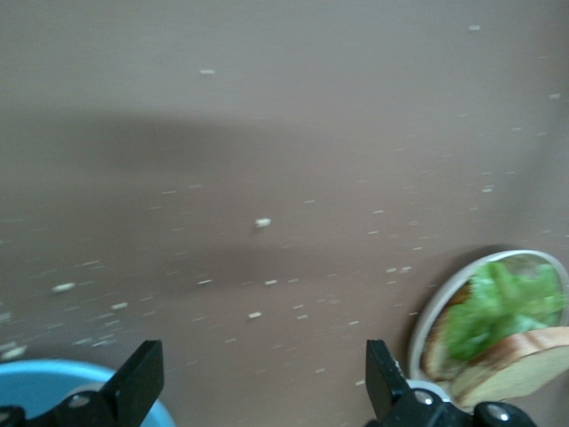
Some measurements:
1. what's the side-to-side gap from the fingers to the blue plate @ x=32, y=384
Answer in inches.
6.2 in to the left.
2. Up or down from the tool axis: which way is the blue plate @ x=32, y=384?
Down.
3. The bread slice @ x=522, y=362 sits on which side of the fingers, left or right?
Right.
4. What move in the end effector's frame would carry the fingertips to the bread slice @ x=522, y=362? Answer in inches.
9.0 in to the right / 3.4 in down / 5.7 in forward.
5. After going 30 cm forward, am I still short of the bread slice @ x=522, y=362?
No.
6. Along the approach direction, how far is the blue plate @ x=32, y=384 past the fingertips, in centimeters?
5.7 cm.
